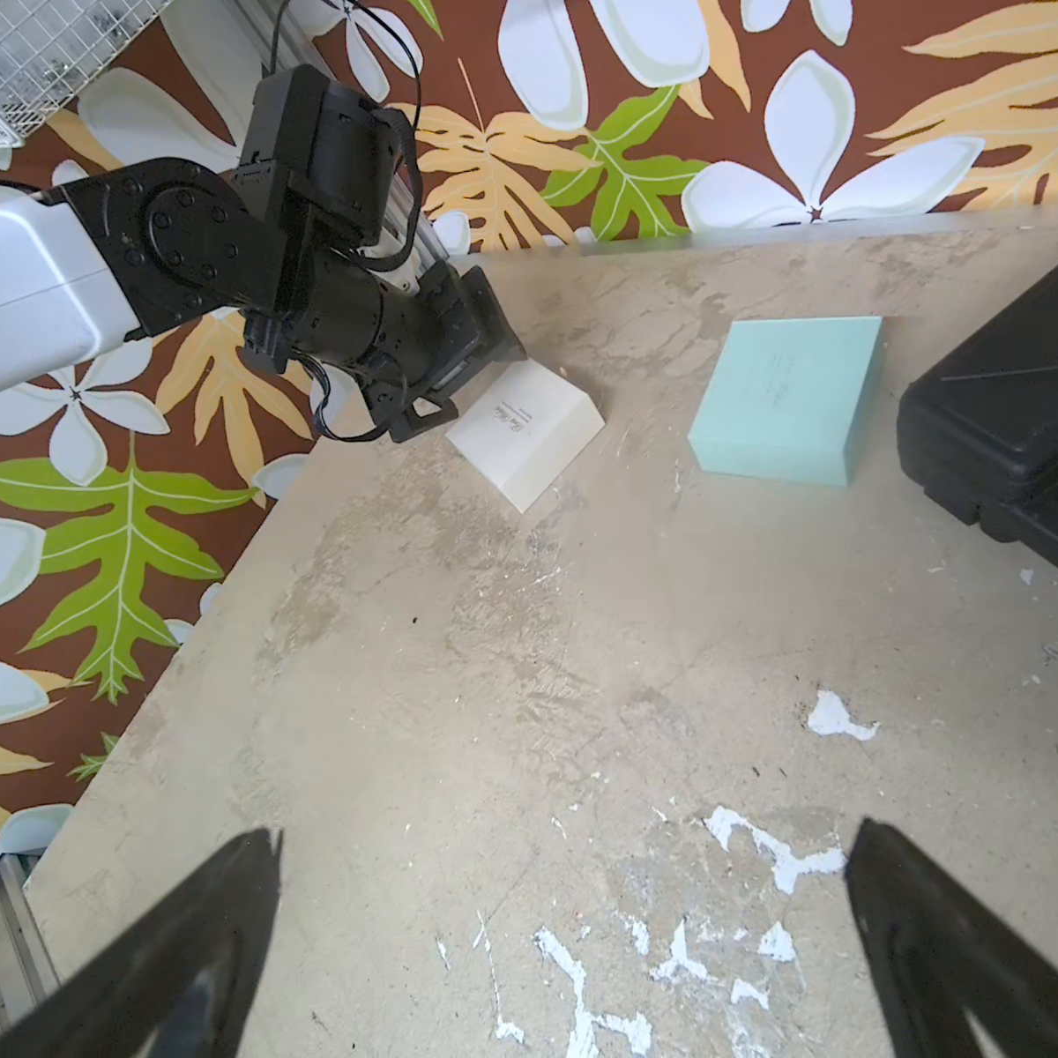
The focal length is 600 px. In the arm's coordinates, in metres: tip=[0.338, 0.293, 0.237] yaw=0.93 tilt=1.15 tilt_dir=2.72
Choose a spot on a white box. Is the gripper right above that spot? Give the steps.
White box: at (528, 429)
Going straight down, the gripper lands at: (788, 951)
Error right in the image ≈ -0.117 m
Error up in the image ≈ 0.304 m
Image right, in the arm's axes = (cos(yaw), sin(yaw)) = (cos(0.93), sin(0.93)) = (0.598, 0.802)
Image up, in the arm's axes = (-sin(yaw), cos(yaw)) = (-0.802, 0.598)
Move = error right * image right + error up * image up = -0.117 * (0.598, 0.802) + 0.304 * (-0.802, 0.598) = (-0.314, 0.088) m
Target = tip + move = (0.338, 0.293) + (-0.314, 0.088) = (0.024, 0.381) m
Length of the move = sqrt((-0.314)^2 + 0.088^2) = 0.326 m
Lined up (within 0.02 m)? 0.326 >= 0.02, so no
